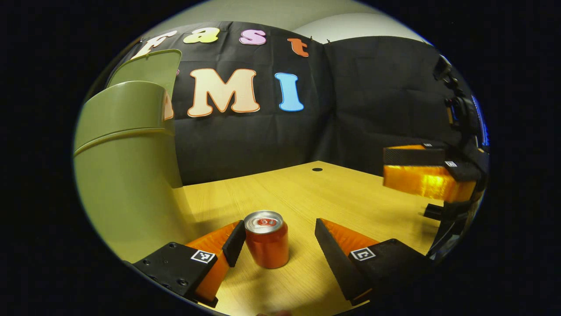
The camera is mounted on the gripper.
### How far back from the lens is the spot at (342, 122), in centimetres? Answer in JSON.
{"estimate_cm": 82.5}

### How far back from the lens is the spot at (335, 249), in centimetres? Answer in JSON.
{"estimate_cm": 7.7}

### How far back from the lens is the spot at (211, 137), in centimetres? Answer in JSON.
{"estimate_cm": 55.8}

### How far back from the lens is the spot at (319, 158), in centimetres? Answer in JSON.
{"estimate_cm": 91.0}

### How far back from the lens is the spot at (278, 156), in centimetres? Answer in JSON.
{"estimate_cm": 75.7}

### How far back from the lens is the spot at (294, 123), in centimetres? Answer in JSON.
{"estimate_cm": 76.4}

